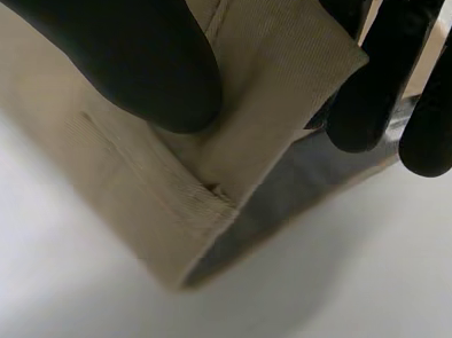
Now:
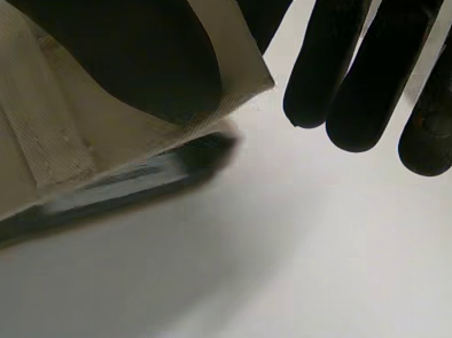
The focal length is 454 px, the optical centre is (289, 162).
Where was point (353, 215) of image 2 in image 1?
out of view
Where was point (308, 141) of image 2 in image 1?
out of view
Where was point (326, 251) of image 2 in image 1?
out of view
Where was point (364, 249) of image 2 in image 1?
out of view
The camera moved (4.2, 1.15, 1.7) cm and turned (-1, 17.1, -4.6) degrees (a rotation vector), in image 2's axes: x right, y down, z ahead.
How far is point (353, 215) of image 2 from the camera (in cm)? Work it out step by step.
Match in image 1: out of view, so can't triangulate
Depth ≈ 32.5 cm
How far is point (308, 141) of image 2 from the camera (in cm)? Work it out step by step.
Match in image 1: out of view, so can't triangulate
Depth ≈ 34.2 cm
